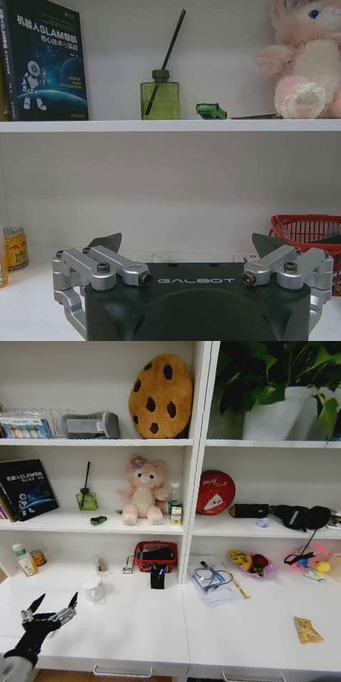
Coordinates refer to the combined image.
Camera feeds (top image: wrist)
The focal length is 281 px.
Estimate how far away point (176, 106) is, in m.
0.644
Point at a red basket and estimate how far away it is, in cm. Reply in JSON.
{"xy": [328, 230], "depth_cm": 68.2}
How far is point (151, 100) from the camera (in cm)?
65.1
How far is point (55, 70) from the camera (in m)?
0.608
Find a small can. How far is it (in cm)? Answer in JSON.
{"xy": [14, 248], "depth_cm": 64.2}
